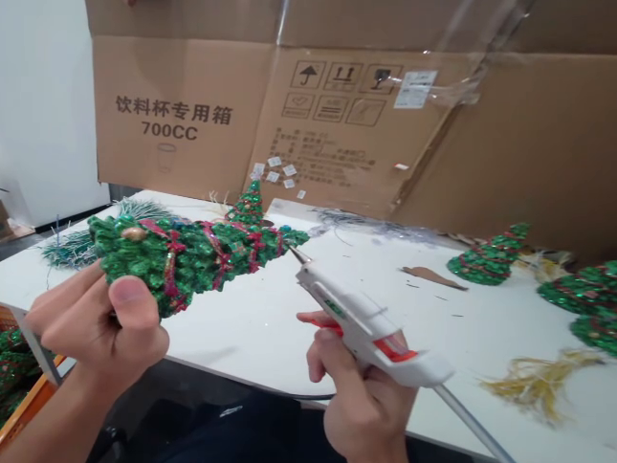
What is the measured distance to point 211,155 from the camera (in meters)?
0.784

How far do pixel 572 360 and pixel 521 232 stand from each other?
285 millimetres

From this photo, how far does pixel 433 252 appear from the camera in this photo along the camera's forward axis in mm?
857

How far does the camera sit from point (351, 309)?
211 millimetres

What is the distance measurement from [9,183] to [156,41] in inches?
57.47

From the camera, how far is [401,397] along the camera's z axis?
22.2cm

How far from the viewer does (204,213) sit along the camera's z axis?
0.763 metres

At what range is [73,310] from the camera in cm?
13.0

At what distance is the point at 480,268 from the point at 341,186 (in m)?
0.360

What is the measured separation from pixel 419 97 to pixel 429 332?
0.574 m

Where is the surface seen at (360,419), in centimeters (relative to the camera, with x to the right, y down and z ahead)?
(2.9, 15.6, 20.6)

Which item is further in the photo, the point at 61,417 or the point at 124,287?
the point at 61,417

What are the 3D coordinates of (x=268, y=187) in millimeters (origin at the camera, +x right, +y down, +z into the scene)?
(-111, -160, 823)

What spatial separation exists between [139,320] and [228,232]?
98mm

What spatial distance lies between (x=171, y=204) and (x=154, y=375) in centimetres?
72.4

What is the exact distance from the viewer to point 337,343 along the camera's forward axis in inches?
9.19

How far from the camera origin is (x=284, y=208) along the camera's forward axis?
0.925m

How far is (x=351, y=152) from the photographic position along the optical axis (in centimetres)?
76.3

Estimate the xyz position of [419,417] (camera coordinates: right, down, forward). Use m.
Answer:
(0.123, 0.295, 0.416)
